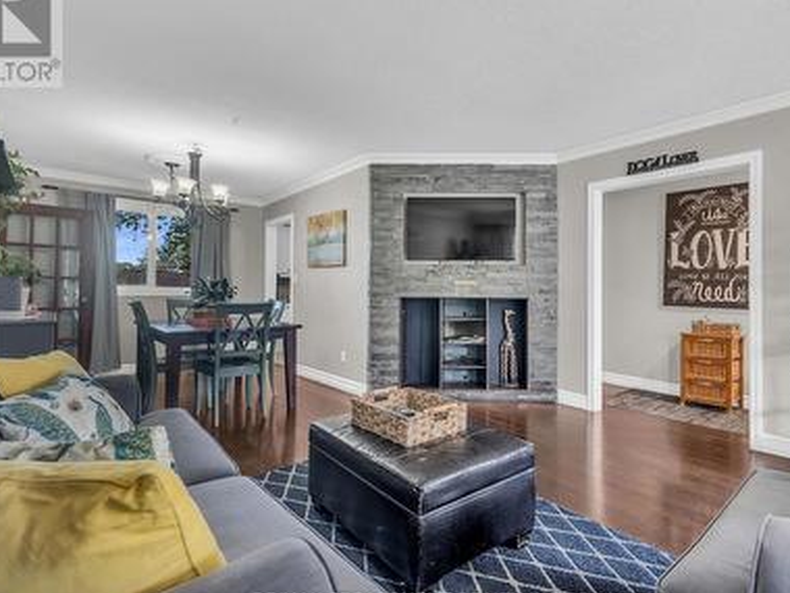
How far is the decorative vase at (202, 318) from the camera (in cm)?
395.5
